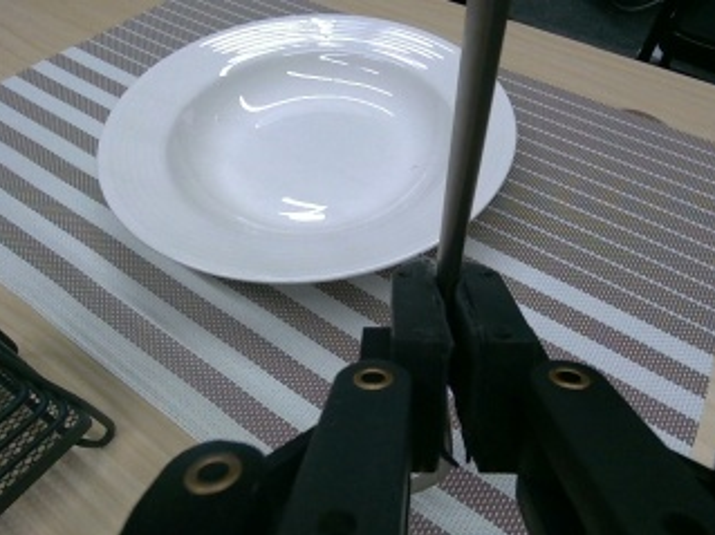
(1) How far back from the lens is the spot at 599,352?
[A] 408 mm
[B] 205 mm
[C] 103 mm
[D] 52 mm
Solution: B
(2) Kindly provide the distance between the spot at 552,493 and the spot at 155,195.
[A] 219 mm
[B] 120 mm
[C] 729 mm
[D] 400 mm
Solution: A
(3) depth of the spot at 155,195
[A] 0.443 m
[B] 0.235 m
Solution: B
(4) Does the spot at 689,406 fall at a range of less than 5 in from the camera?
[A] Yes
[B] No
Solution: B
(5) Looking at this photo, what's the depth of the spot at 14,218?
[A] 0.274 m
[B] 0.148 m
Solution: A
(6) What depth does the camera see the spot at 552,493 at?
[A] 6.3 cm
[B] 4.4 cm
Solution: A
